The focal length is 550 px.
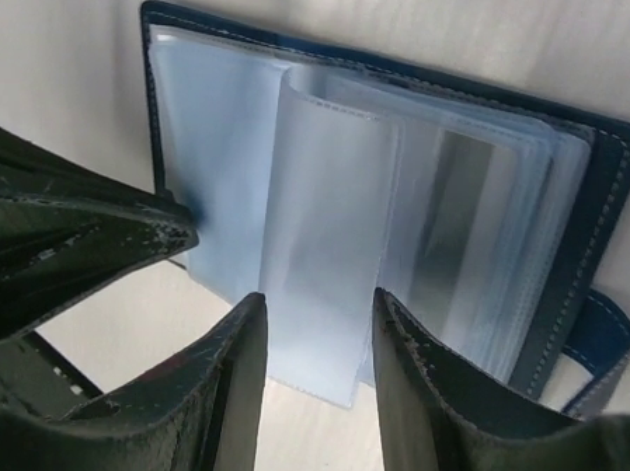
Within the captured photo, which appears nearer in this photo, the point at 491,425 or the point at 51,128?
the point at 491,425

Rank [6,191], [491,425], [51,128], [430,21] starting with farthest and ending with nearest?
[51,128] > [6,191] > [430,21] > [491,425]

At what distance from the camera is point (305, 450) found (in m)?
0.233

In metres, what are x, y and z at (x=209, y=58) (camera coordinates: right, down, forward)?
(-0.034, -0.057, 0.176)

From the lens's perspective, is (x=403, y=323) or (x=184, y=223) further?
(x=184, y=223)

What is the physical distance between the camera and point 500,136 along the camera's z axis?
5.17 inches

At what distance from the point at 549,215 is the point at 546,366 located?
1.81 inches

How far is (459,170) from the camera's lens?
0.451ft

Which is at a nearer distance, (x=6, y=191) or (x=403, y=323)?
(x=403, y=323)

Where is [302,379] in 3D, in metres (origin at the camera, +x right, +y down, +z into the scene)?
(-0.004, 0.049, 0.187)

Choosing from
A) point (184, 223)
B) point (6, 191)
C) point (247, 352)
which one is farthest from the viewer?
point (184, 223)

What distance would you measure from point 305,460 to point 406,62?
171 millimetres

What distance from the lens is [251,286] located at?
0.202 meters

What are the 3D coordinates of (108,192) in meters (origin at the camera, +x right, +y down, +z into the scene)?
(-0.071, -0.015, 0.190)

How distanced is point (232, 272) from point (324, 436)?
77 mm

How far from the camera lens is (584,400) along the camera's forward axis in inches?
5.70

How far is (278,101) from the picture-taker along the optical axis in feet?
0.546

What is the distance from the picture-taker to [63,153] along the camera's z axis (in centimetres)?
25.8

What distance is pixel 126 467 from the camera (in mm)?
46

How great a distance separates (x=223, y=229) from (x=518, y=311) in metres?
0.106

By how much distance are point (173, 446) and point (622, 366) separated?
12.4 cm

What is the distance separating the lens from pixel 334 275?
0.161 metres
